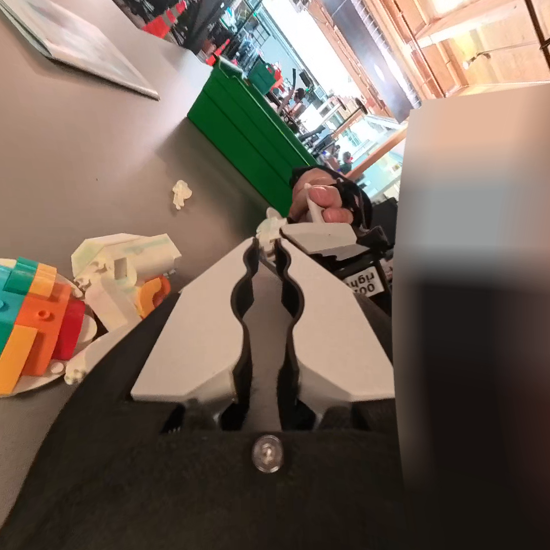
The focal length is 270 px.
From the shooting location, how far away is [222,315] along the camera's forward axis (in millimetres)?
86

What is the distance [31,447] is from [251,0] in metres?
6.99

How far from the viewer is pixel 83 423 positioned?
58 millimetres

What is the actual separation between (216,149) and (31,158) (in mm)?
342

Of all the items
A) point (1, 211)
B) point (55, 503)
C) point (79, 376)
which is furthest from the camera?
point (1, 211)

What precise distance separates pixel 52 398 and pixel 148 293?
2.35 inches

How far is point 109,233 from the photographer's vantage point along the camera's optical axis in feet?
0.62

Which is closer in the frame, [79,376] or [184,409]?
[184,409]

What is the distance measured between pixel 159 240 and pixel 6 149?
10.9cm

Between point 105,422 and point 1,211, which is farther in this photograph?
point 1,211

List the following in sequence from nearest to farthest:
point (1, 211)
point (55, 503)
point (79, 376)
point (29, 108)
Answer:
point (55, 503), point (79, 376), point (1, 211), point (29, 108)

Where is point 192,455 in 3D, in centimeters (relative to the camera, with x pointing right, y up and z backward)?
(-1.5, -3.3, -5.0)

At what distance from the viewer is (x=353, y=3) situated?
454.6cm

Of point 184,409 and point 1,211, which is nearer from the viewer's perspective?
point 184,409

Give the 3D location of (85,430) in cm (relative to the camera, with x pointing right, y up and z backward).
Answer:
(-4.0, -3.3, -5.7)

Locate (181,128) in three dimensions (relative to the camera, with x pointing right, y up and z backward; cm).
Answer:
(-14.4, 22.3, -40.4)

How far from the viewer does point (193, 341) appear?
0.08 metres

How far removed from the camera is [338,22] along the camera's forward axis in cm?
484.9

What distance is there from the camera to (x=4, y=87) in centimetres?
19.0

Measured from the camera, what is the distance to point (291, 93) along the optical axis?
15.416 ft

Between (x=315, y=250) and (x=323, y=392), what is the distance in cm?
11.7

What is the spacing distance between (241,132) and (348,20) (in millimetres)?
6312

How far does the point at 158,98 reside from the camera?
394 mm
